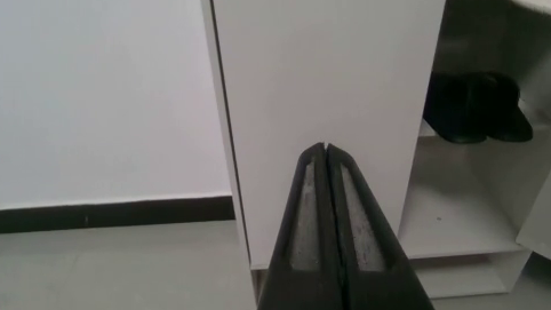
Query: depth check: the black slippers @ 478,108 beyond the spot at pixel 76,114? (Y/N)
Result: N
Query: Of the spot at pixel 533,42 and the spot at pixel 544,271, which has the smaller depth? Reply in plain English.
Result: The spot at pixel 533,42.
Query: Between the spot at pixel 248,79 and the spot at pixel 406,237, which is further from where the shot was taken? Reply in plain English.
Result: The spot at pixel 406,237 lies farther out.
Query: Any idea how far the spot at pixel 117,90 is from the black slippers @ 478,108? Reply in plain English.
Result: That's roughly 0.715 metres.
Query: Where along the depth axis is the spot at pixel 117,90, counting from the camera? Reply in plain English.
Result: Depth: 0.811 metres.
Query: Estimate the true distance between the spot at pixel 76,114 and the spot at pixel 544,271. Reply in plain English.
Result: They're about 1.127 metres apart.
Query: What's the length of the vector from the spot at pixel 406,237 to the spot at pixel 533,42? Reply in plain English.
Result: Roughly 0.434 metres.
